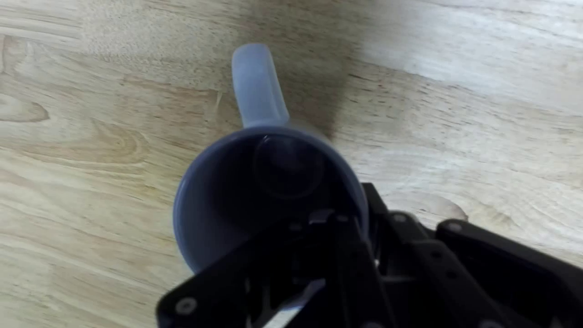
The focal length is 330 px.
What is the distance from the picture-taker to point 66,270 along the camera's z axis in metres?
0.329

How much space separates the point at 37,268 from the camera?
0.333m

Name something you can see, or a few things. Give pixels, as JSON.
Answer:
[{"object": "mug", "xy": [201, 228]}]

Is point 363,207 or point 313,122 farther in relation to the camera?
point 313,122

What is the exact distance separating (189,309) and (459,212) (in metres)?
0.250

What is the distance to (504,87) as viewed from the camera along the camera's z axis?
9.88 inches

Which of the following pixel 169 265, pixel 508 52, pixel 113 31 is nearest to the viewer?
pixel 508 52

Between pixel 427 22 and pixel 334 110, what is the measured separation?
93mm

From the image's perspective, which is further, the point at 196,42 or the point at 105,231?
the point at 105,231

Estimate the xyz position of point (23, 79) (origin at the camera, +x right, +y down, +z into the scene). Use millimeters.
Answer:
(-237, -76, 294)

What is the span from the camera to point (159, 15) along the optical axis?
0.270 metres

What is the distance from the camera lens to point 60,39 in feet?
0.930

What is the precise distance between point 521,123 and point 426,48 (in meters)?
0.093

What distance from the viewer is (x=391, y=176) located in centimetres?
27.4

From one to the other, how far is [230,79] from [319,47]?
3.00 inches

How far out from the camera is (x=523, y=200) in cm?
26.6

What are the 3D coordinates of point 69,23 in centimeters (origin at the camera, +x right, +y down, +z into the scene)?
(-18.7, -11.9, 28.0)

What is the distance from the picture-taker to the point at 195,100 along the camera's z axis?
0.280 meters
